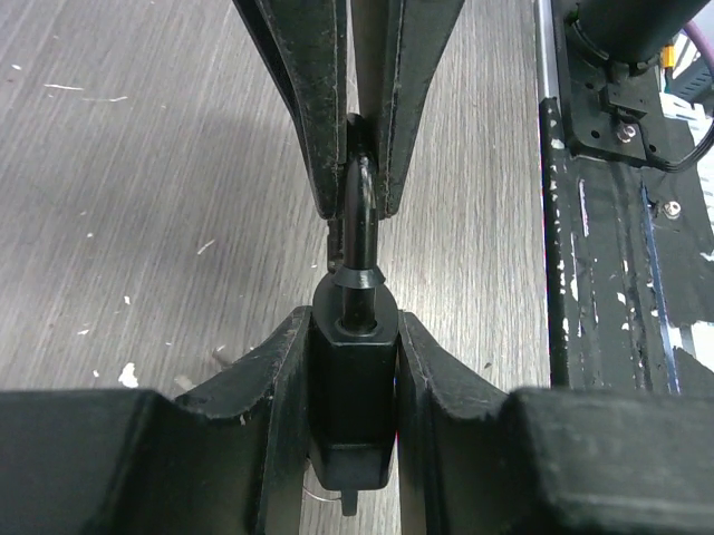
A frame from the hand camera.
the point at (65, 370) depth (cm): 17.4
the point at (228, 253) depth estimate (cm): 20.5
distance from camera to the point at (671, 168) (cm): 27.1
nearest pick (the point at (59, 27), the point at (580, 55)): point at (59, 27)
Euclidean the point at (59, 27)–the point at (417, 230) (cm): 22.1
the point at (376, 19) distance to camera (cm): 8.3
